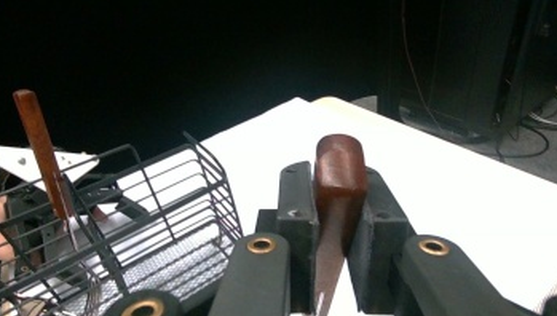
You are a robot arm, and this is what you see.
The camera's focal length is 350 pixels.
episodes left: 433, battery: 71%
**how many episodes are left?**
433 episodes

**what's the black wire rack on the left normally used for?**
It's normally used for holding or draining utensils and dishes.

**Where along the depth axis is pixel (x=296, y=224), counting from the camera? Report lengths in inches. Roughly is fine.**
Approximately 3 inches

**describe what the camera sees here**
A black gripper holds a utensil with a dark reddish-brown handle over a white table, with a black wire basket holding utensils on the left.

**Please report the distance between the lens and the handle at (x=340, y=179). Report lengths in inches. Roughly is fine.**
Approximately 3 inches

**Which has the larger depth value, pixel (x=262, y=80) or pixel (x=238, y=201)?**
Pixel (x=262, y=80)

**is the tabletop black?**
No, it's white.

